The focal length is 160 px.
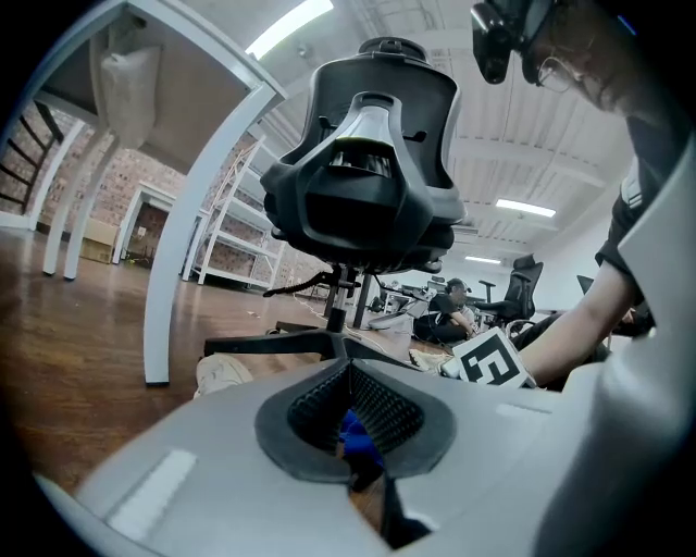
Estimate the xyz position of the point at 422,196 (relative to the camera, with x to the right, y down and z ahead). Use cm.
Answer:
(11.5, -12.5, 22.8)

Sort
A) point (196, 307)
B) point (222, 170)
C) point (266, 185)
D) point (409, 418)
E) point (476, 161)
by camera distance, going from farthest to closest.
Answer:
point (476, 161), point (222, 170), point (196, 307), point (266, 185), point (409, 418)

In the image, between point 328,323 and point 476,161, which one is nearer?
point 328,323

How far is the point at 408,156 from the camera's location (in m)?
0.26

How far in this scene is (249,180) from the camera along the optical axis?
6.056 ft

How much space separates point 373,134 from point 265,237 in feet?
9.26

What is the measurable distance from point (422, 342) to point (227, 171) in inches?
133.90

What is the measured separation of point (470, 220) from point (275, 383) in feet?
18.51

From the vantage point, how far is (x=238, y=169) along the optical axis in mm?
1876

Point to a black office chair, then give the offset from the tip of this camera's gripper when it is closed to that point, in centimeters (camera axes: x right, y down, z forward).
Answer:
(370, 163), offset (4.4, -32.3, 23.5)

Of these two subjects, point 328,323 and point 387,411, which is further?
point 328,323

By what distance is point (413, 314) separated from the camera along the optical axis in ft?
5.25

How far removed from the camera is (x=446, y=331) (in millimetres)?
1455

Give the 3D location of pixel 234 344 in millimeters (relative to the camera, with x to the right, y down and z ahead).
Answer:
(-276, 163, 337)

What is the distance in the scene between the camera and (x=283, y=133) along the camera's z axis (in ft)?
7.24

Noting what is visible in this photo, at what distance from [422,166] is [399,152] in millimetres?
168

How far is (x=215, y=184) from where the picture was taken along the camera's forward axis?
1.78 metres

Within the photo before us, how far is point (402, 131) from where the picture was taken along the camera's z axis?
0.32 meters
